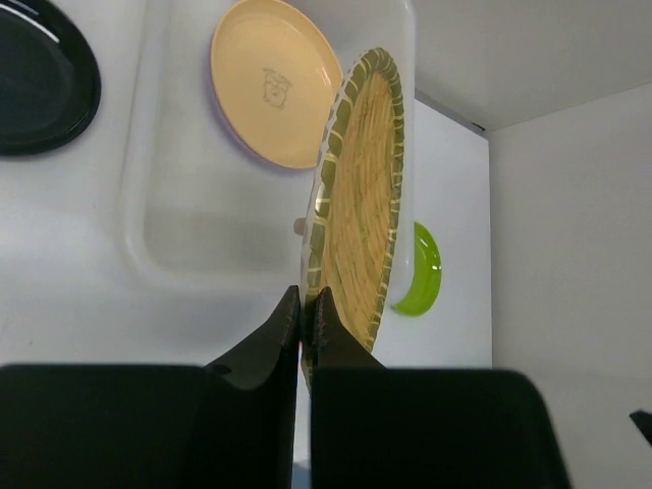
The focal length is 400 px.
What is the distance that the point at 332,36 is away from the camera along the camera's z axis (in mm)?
544

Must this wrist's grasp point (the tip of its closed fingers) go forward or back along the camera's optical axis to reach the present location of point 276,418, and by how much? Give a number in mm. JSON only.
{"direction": "back", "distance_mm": 91}

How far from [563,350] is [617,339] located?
3.50 inches

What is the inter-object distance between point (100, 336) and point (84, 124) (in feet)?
0.620

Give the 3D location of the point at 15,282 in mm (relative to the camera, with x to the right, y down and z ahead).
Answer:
(-253, 28, 322)

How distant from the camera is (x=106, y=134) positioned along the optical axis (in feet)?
1.227

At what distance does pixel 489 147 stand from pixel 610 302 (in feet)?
1.302

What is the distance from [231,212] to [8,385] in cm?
42.8

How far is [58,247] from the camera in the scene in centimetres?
34.3

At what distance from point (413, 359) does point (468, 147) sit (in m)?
0.442

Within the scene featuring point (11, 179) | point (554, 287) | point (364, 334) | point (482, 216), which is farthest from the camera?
point (482, 216)

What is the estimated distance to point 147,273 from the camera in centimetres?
27.0

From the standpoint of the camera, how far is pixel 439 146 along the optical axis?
0.738 m

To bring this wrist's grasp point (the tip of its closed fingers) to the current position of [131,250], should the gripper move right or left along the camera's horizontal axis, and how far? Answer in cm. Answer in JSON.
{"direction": "left", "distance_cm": 12.4}

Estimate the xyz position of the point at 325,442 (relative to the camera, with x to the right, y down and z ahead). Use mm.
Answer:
(0, 15, 31)

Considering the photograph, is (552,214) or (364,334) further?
(552,214)

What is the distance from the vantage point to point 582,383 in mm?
704

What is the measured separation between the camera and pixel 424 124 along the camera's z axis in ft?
2.336

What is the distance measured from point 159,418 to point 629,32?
0.752m

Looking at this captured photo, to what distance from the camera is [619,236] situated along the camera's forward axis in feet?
2.253

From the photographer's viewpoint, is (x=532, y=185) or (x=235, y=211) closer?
(x=235, y=211)

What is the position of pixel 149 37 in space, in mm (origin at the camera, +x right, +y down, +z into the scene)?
(-162, -193, 363)

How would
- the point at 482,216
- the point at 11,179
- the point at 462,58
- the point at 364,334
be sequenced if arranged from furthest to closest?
the point at 482,216 > the point at 462,58 > the point at 11,179 > the point at 364,334

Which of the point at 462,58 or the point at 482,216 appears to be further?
the point at 482,216

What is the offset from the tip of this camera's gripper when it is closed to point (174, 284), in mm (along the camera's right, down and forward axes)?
(-100, 9, 132)

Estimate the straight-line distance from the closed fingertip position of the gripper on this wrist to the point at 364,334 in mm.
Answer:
83

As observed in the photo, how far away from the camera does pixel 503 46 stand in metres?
0.598
